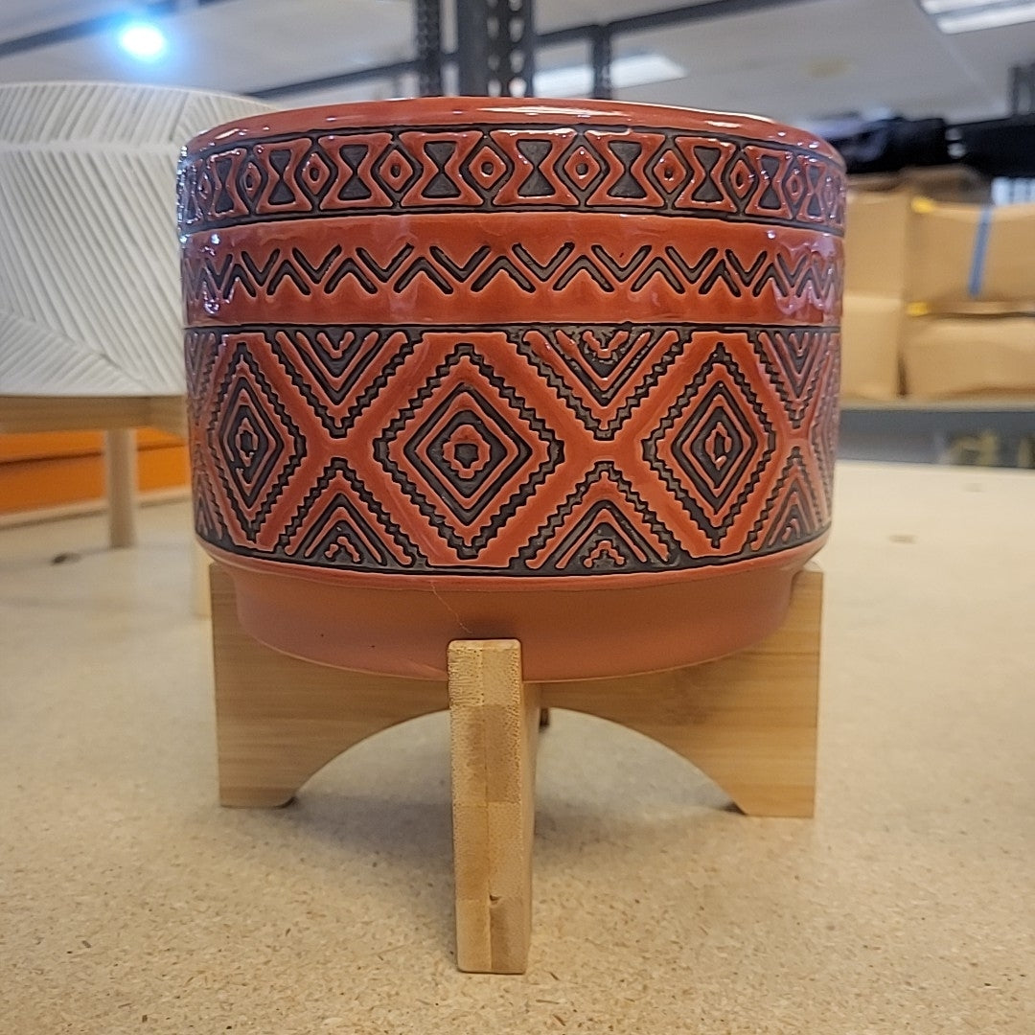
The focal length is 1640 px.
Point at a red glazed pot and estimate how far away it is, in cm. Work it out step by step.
Position in the image: (512, 378)
Edges: (191, 367), (838, 383)
Apparent span = √((838 - 191)² + (383 - 367)²) = 647 px
True span ≈ 17.6 cm
Depth = focal length × true span / apparent span = 1640 × 17.6 / 647 = 44.6 cm
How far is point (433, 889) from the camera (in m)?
0.505
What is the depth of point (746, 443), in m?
0.463
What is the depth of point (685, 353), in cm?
44.7
